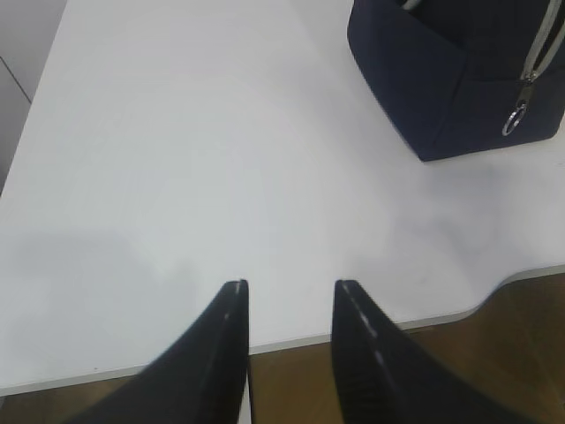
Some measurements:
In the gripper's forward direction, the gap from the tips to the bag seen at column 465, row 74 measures 25.7 cm.
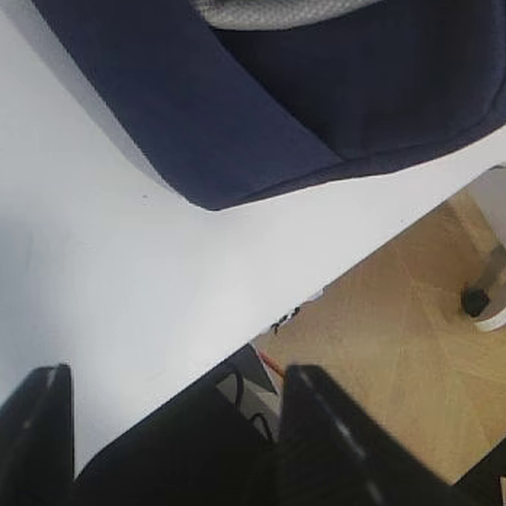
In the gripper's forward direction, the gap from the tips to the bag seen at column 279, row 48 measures 12.4 cm.
